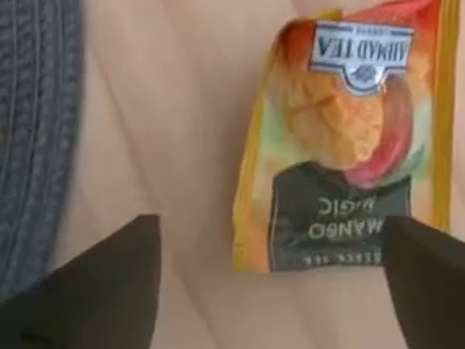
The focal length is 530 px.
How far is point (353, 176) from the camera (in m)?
0.14
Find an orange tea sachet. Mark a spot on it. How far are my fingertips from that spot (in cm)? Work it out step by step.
Where the fingertips would meet: pixel (279, 237), depth ≈ 10.9 cm
Orange tea sachet: pixel (352, 130), depth ≈ 13.4 cm
Ahead = object depth - fingertip depth = 13.4 - 10.9 = 2.5 cm
Right of the fingertips ≈ 2.1 cm
Down from the fingertips ≈ -2.3 cm
Straight-line distance = sqrt(ahead^2 + right^2 + down^2) = sqrt(2.5^2 + 2.1^2 + (-2.3)^2) = 4.0 cm
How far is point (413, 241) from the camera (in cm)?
9.3
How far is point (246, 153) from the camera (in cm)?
13.1
